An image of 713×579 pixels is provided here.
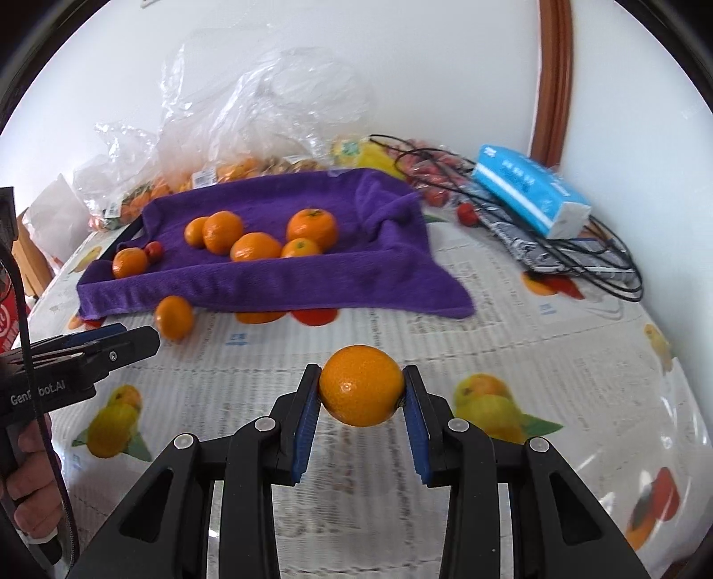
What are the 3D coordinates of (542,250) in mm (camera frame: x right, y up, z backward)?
(184, 54, -233)

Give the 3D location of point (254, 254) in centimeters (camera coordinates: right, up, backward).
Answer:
(-8.1, 3.6, -19.4)

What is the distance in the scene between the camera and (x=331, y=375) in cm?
10.4

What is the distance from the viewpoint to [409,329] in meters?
0.19

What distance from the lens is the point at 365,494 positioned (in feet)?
0.35

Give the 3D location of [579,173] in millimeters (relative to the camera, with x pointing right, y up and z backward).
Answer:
(436, 260, -374)

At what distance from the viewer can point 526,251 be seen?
9.05 inches

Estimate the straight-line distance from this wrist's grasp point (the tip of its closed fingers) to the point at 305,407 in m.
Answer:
0.05

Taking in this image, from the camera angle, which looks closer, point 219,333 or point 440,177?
point 219,333

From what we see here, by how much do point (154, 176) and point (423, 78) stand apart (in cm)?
51.5

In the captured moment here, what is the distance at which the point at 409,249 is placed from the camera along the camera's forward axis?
18.6 cm

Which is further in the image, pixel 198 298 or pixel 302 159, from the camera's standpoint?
pixel 302 159

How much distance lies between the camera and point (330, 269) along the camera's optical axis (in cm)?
18.4

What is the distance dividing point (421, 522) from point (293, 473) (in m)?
0.08

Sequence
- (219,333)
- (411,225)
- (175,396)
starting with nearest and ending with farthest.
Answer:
(175,396) < (219,333) < (411,225)

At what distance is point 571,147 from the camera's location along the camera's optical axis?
0.37 metres

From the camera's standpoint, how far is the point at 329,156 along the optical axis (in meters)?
0.31

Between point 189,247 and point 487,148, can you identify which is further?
point 487,148

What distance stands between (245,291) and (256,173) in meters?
0.28

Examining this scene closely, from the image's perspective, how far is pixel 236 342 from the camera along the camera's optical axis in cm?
17.8

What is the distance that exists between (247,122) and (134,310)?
29.2 centimetres

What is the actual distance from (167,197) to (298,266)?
1.002 ft

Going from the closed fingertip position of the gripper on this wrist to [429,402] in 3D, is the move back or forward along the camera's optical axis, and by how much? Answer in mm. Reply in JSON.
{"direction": "back", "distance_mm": 41}

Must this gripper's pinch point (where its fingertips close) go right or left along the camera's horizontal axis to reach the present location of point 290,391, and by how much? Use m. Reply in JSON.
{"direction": "left", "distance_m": 0.043}

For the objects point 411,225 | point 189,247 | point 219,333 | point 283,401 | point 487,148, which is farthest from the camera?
point 487,148

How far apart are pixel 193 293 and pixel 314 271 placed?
0.10 meters

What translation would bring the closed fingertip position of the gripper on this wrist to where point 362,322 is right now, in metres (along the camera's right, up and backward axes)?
(-0.001, 0.023, -0.064)
